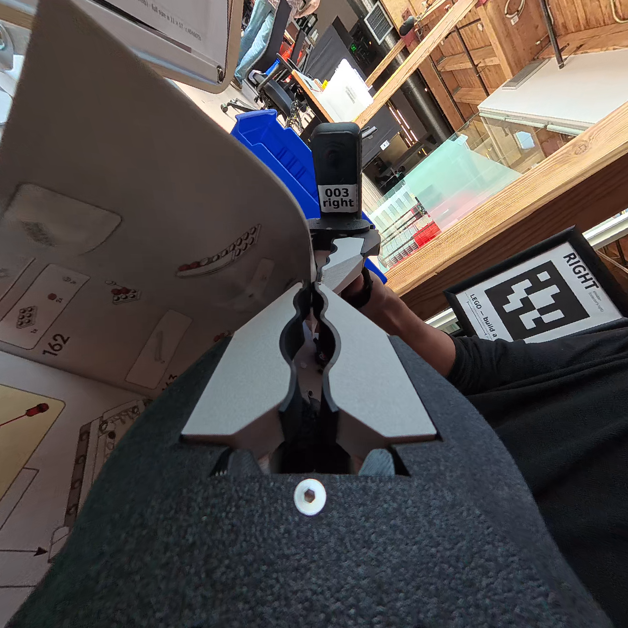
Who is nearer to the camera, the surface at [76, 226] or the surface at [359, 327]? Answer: the surface at [359, 327]
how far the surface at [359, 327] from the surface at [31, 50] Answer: roughly 12.4 cm
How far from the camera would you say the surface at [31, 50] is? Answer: roughly 7.1 cm
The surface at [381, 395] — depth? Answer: roughly 7.5 cm
